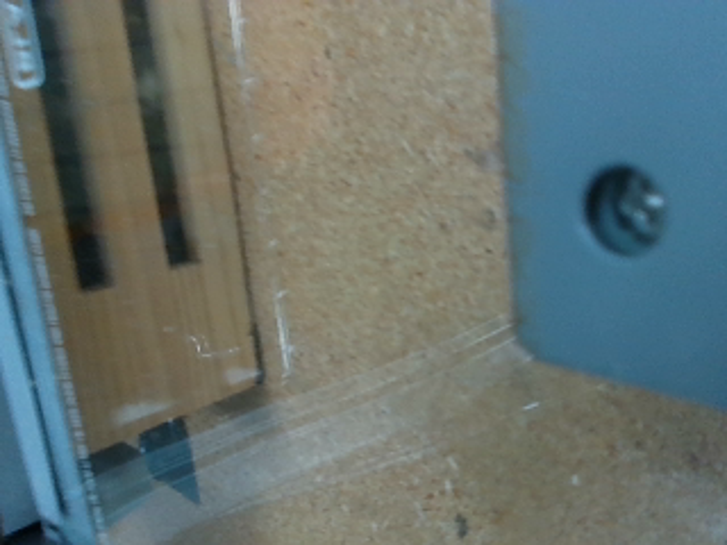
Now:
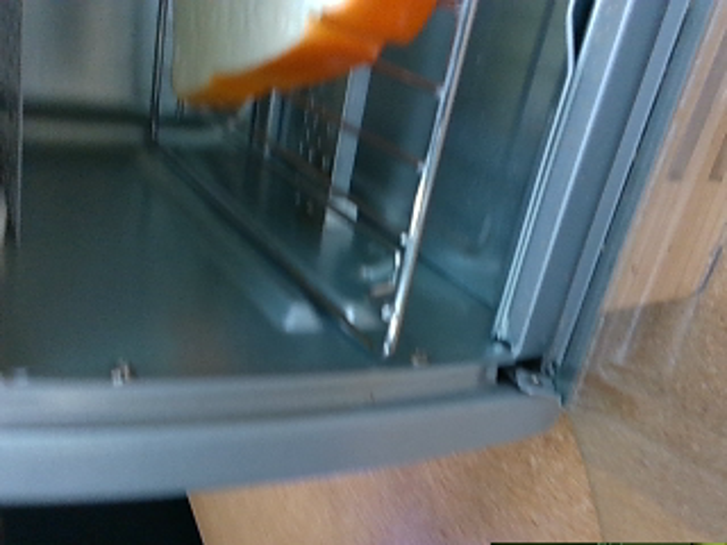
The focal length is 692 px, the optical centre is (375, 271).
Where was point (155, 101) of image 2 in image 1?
out of view
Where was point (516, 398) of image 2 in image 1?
out of view
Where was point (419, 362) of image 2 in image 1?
out of view
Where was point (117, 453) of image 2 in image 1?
out of view
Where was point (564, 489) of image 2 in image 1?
out of view
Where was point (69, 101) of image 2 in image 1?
out of view
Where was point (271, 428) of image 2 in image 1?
out of view
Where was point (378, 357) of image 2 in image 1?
out of view
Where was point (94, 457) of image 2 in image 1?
out of view
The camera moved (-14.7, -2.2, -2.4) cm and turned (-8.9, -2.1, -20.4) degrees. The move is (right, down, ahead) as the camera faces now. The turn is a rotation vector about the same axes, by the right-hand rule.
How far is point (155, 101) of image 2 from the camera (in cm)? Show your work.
Same point in image 1: out of view, so can't triangulate
Depth by eye ≈ 33.6 cm
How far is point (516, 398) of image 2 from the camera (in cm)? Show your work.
Same point in image 1: out of view, so can't triangulate
Depth by eye ≈ 20.8 cm
